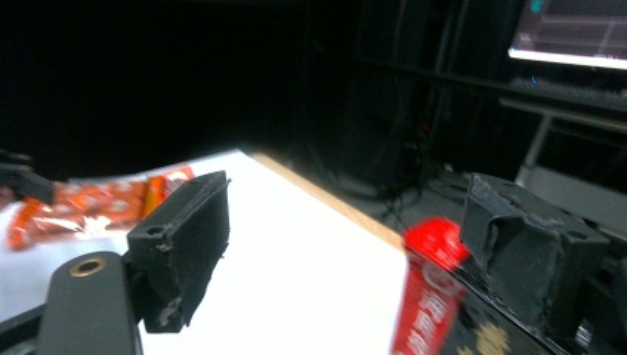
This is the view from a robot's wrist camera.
Input: Guess how far pixel (207, 133) is from the lens. Measure in inches. Just the number.
Output: 58.6
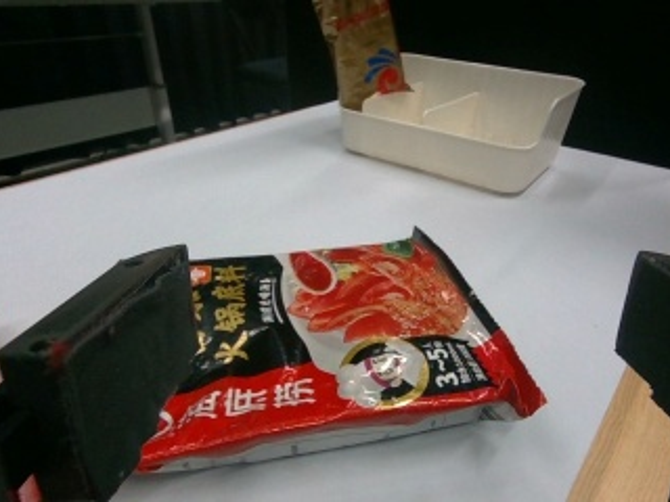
Input: Guess how far pixel (608, 408) is from the lens. Measure in inches. Just the number.
Output: 8.7
